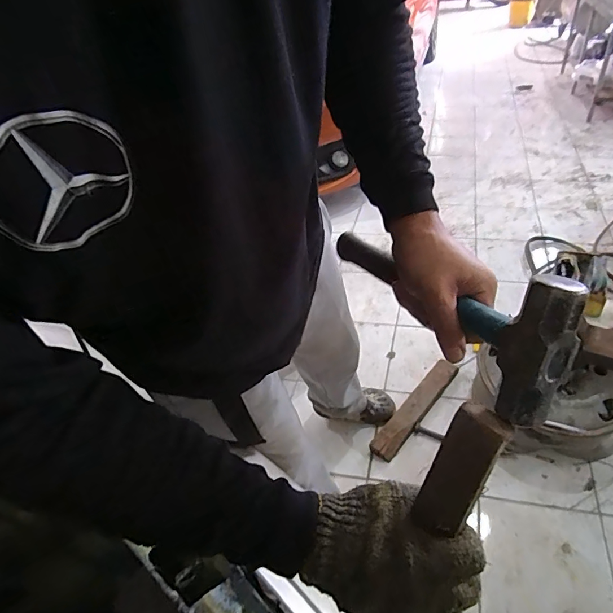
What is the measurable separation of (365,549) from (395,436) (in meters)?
1.030

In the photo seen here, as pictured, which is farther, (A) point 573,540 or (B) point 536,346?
(A) point 573,540

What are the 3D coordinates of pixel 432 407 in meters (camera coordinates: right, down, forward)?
(0.422, 0.330, 1.347)

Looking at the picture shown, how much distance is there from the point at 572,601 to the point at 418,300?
105.2 cm

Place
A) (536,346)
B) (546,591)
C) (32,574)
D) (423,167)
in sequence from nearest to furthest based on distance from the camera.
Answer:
(536,346)
(423,167)
(32,574)
(546,591)

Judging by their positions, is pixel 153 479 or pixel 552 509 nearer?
pixel 153 479

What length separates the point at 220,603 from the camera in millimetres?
441

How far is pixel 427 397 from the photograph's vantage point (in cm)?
133.3

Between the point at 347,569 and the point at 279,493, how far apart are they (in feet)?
0.243

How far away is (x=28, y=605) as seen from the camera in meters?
0.718

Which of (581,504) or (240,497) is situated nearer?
(240,497)

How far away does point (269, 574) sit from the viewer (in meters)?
0.466

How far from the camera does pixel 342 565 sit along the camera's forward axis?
0.314m

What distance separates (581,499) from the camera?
3.539 ft

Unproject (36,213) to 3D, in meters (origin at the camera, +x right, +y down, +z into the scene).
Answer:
(-0.128, -0.046, 0.227)

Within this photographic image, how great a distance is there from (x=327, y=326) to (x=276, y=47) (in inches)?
22.25

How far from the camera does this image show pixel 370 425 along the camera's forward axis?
4.362 feet

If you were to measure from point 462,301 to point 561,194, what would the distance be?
99.46 inches

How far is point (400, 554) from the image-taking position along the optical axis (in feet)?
0.993

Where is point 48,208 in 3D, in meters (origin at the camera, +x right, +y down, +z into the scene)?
(-0.124, -0.048, 0.229)

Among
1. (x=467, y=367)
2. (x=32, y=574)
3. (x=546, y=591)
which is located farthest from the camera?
(x=467, y=367)

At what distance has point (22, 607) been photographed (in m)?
0.718

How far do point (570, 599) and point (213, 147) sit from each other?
1.245 metres
